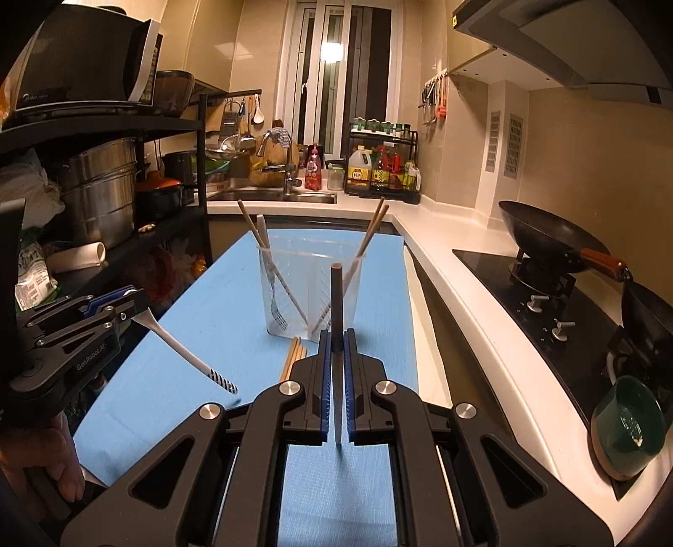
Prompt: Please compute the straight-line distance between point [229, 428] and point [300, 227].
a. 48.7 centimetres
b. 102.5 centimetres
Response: b

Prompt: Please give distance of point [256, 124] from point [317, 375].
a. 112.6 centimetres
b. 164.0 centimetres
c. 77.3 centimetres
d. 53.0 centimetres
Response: b

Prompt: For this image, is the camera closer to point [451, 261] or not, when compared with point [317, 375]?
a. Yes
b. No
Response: b

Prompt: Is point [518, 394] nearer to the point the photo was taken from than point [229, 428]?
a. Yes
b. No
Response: b

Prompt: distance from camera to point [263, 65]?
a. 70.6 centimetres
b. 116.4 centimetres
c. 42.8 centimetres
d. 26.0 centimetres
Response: b

